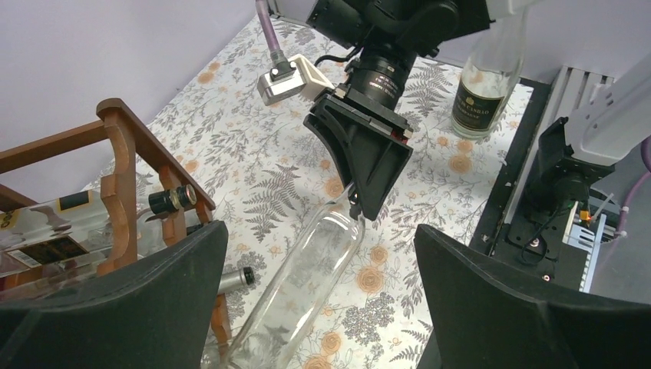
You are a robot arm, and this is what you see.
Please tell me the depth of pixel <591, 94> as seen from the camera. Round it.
61 cm
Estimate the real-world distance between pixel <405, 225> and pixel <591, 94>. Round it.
44 cm
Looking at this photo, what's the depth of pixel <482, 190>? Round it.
55 cm
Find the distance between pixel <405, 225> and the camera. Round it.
54 cm
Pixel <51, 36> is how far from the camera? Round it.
53 cm
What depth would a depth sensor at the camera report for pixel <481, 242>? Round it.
52 cm
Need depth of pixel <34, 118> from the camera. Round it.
56 cm
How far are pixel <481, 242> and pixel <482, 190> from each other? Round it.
9 cm
